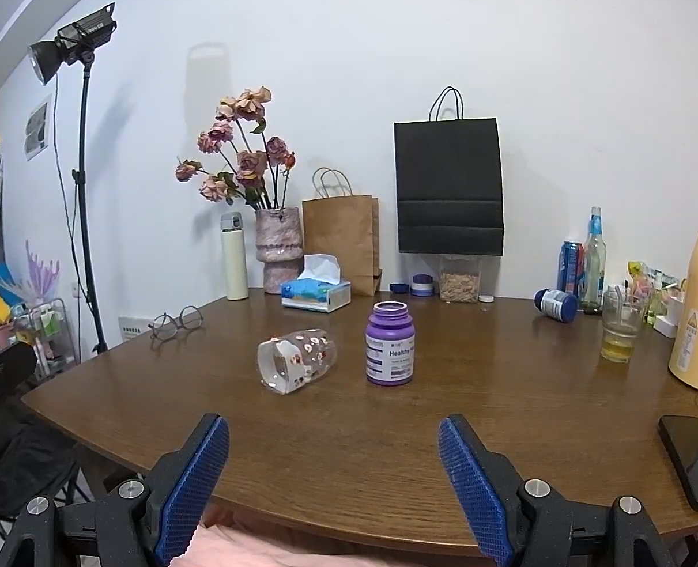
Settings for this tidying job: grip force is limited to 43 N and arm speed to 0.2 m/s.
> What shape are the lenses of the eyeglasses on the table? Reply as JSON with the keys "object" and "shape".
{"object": "eyeglasses lenses", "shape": "round"}
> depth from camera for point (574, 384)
About 40.8 cm.
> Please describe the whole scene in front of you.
I am facing a dark brown wooden table set against a white wall, with a purple bottle and a tipped-over patterned glass near the middle. Along the back are a vase of pink flowers, a tissue pack, a brown paper bag and a black bag, while bottles, a can and a drinking glass stand towards the right. A lamp on a tall black stand is on the left.
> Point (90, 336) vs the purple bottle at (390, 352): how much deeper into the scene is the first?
About 103.8 cm.
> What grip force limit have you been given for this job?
My grip force limit is 43 N.
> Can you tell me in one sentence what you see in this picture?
A brown wooden table against a white wall holds a purple bottle, a glass on its side, a tissue pack, a vase of flowers, bags and various drinks, with my two gripper fingers in the foreground.
